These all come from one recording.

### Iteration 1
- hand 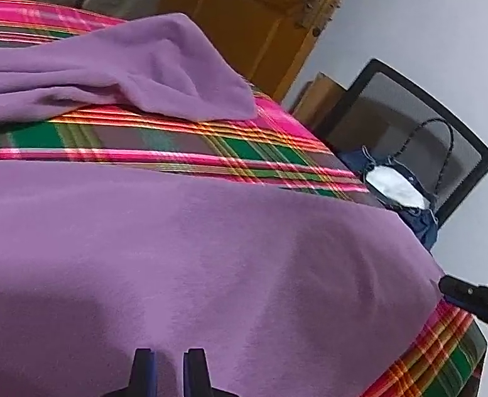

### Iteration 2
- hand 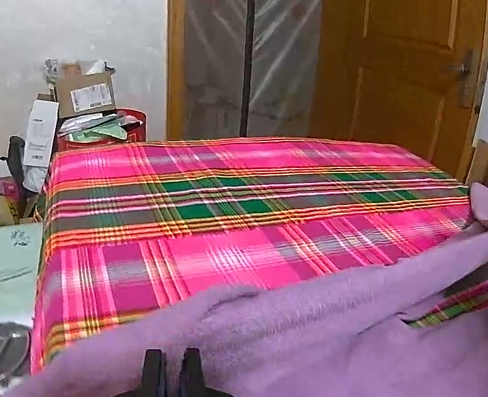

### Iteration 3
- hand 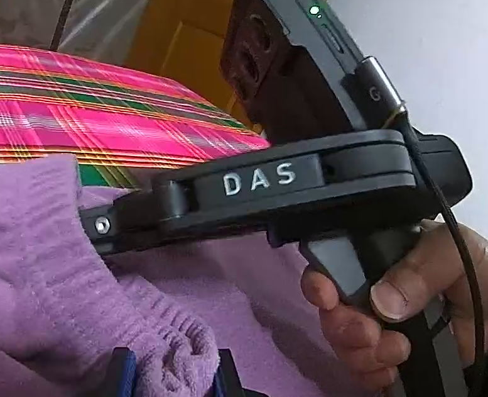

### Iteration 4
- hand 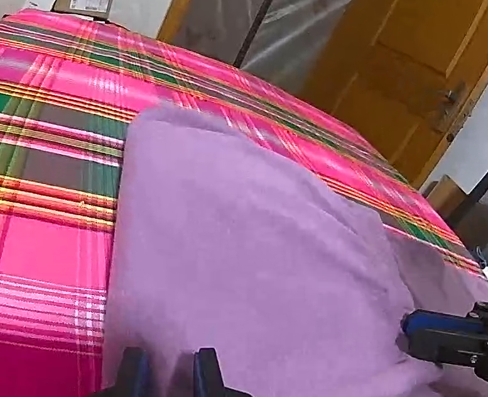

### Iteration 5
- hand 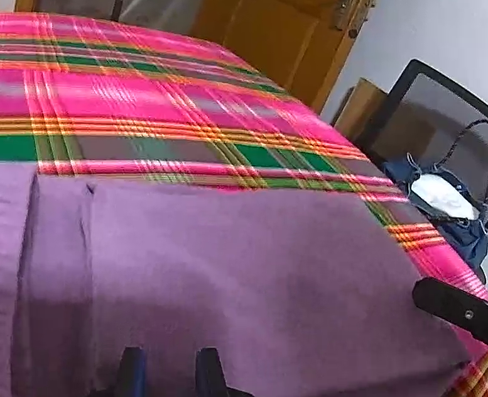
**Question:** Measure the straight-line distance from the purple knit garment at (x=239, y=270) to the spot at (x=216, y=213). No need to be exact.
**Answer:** 0.04 metres

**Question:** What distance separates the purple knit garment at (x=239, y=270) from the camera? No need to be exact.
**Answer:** 0.19 metres

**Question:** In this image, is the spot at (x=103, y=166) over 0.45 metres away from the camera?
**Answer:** no

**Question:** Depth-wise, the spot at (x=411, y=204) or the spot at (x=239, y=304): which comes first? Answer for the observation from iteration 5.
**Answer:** the spot at (x=239, y=304)

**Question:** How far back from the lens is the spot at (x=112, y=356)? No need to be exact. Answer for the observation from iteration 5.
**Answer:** 0.12 metres

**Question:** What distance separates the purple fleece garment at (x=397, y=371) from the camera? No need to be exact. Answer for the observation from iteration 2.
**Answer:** 0.25 metres

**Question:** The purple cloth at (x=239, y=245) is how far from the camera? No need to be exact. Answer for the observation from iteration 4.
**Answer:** 0.18 metres

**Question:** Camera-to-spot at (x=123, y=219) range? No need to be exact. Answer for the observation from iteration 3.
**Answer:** 0.13 metres

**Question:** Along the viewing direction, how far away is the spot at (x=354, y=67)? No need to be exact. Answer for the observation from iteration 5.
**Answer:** 1.23 metres

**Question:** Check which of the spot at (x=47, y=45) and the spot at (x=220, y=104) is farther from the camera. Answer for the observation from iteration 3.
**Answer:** the spot at (x=47, y=45)

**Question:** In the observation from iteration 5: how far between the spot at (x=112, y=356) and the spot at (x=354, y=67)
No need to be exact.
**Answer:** 1.30 metres

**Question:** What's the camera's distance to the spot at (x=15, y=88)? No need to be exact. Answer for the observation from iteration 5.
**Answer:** 0.28 metres

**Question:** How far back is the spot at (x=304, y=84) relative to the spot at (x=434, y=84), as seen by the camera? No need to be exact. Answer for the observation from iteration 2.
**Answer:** 0.81 metres

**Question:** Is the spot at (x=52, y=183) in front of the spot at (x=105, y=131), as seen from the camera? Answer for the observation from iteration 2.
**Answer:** yes

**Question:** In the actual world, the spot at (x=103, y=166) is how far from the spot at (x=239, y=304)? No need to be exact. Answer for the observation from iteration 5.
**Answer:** 0.13 metres

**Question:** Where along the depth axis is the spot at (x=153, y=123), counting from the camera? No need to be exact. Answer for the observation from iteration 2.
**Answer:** 1.45 metres

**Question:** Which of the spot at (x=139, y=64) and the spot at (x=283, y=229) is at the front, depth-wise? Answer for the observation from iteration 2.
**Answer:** the spot at (x=283, y=229)

